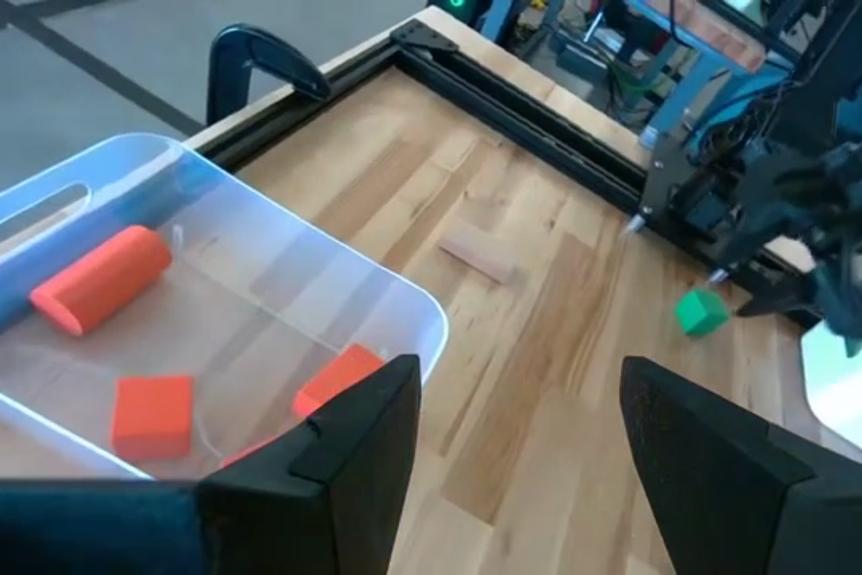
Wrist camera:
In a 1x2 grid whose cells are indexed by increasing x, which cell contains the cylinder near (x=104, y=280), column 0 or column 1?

Column 0

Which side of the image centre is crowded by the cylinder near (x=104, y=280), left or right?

Left

